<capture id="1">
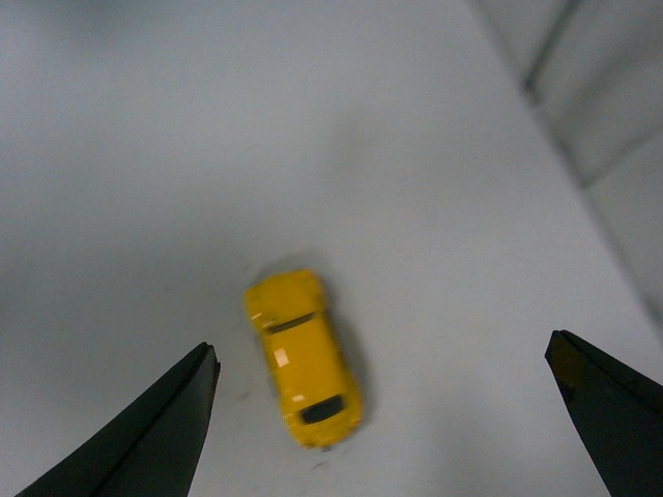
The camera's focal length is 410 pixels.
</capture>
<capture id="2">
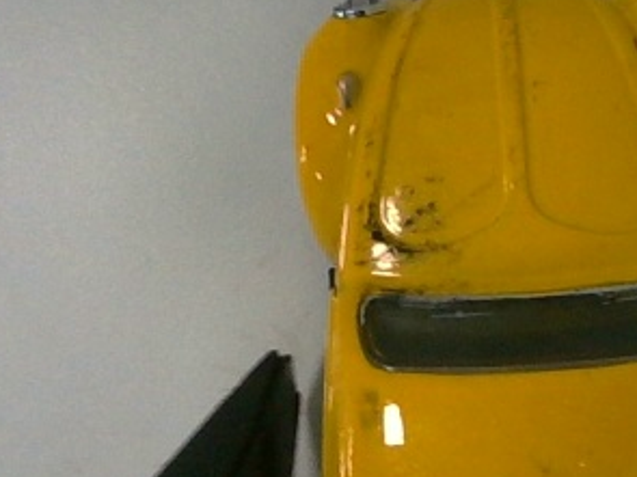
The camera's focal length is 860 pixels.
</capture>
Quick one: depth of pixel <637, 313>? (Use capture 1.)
10.9 in.
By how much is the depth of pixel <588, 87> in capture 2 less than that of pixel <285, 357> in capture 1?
6.2 in.
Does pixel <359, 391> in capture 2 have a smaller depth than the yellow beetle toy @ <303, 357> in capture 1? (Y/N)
Y.
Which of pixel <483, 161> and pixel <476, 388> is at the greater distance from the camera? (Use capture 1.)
Pixel <483, 161>.
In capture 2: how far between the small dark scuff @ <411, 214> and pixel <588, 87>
0.9 in.
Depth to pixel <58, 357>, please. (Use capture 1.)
9.9 in.
